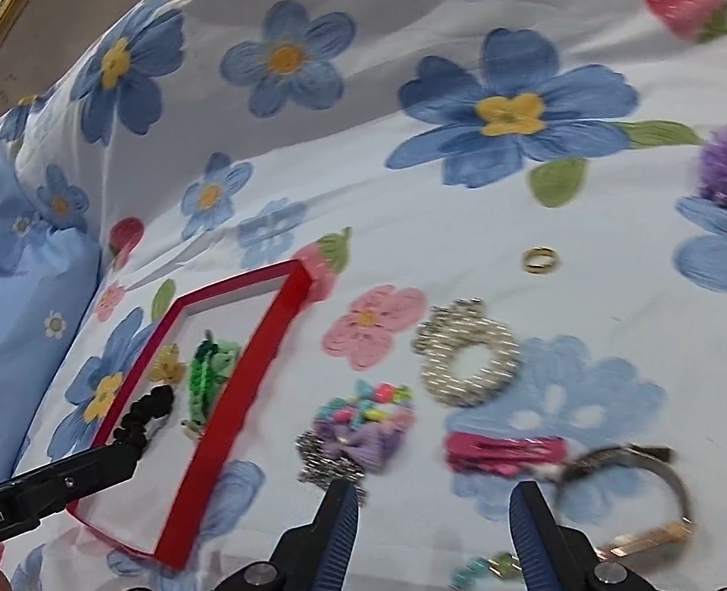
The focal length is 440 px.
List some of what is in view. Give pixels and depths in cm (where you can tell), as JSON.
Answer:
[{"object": "bangle", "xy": [633, 495]}, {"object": "tray", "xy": [228, 417], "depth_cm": 30.4}]

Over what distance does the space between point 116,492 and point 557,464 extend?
386 millimetres

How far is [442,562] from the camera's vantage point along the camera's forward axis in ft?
0.53

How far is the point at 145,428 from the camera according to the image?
1.234 ft

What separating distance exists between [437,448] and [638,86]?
441 millimetres

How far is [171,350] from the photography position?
0.42m

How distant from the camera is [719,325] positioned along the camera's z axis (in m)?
0.17

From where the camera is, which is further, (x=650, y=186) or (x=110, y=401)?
(x=110, y=401)

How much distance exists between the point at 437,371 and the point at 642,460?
12.6 centimetres

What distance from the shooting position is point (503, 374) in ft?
0.72

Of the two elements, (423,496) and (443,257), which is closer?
(423,496)

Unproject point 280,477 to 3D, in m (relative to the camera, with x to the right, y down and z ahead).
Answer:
(-0.055, 0.111, 0.252)

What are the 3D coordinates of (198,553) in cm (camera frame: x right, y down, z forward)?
(-11.4, 15.8, 23.3)

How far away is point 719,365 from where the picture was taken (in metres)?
0.16

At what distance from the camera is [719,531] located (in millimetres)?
109

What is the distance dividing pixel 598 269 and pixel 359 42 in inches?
16.64

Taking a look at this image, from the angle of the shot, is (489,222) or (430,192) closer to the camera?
(489,222)

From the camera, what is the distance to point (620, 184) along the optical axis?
296mm
